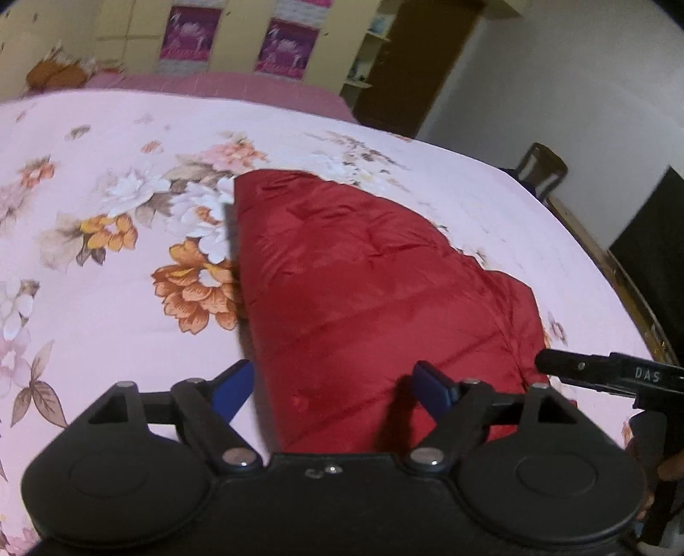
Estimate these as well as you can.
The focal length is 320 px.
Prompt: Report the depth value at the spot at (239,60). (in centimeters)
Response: 177.7 cm.

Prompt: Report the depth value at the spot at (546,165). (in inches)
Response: 72.9 in.

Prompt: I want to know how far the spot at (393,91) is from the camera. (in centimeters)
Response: 266.8 cm.

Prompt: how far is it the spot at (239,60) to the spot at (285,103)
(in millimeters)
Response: 951 mm.

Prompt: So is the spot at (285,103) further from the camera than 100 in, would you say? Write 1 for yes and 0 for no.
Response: 0

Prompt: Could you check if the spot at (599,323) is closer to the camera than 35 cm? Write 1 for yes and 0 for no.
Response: 0

